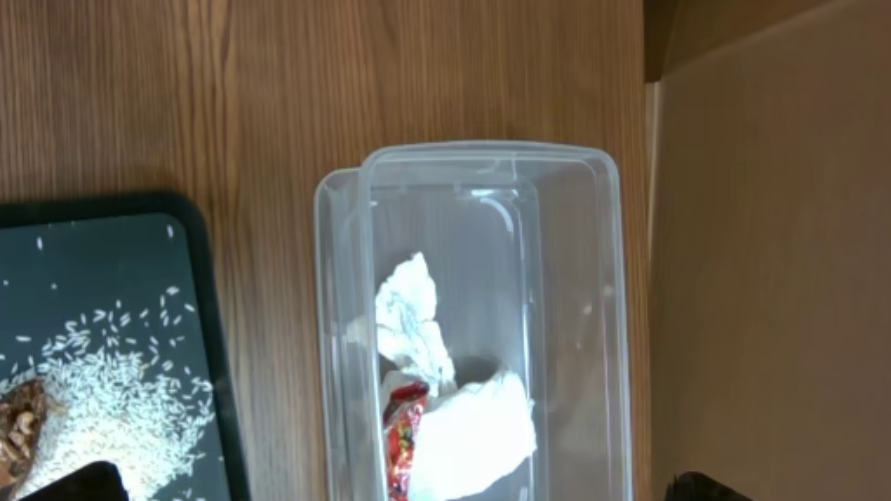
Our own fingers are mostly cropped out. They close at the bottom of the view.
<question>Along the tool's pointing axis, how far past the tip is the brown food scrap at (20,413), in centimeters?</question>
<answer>18.6 centimeters forward.</answer>
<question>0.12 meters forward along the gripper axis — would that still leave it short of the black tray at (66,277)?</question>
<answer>Yes.</answer>
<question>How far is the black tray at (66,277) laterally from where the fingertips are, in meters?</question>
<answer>It's 0.203 meters left.</answer>
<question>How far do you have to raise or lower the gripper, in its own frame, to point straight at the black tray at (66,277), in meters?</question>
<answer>It's 0.068 meters down.</answer>
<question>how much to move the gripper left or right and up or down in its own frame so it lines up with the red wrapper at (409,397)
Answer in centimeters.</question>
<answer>Go 0.7 centimeters right and 15.5 centimeters down.</answer>
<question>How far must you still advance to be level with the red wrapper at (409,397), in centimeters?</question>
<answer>The red wrapper at (409,397): 23.9 centimeters.</answer>
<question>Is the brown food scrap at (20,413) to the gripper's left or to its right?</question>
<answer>Left.</answer>
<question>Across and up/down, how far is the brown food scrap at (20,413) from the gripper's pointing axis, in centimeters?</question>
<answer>Move 21.7 centimeters left and 12.8 centimeters down.</answer>
